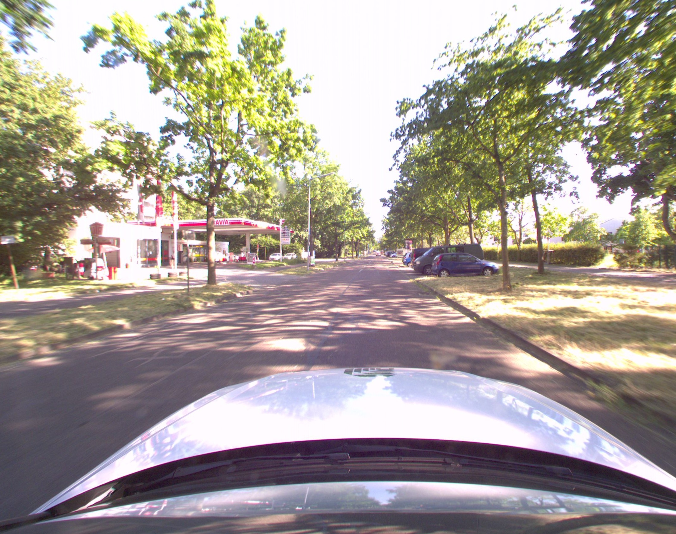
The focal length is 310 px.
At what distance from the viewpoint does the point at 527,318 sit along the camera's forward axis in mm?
6134

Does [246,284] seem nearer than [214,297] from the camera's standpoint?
No

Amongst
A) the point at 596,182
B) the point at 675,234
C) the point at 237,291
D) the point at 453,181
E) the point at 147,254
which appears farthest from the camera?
the point at 147,254

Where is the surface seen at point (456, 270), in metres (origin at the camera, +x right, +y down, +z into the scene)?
(6.74, 0.17, 16.77)

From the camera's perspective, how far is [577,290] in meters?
10.1

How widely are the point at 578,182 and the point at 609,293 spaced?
26.2 feet

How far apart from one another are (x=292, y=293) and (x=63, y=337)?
7.45 meters

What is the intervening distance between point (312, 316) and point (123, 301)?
7.70m

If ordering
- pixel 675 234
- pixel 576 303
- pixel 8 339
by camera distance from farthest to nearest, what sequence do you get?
1. pixel 675 234
2. pixel 576 303
3. pixel 8 339

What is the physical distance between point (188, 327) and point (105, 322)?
2.08 meters

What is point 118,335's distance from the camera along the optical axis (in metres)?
7.48

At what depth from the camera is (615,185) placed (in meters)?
20.6

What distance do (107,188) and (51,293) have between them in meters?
7.35

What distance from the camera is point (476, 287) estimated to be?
38.0 ft

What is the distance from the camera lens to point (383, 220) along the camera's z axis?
78.6 metres

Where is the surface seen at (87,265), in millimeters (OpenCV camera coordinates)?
(-15909, -139, 21272)

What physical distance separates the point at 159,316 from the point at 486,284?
11.7 meters

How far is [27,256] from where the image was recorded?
18.4 meters

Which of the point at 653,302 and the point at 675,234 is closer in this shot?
the point at 653,302

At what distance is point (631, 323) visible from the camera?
536 centimetres

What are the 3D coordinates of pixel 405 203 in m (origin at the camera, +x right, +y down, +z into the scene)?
(9.92, -9.18, 43.39)

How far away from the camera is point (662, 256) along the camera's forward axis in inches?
711

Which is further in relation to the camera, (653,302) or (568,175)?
(568,175)
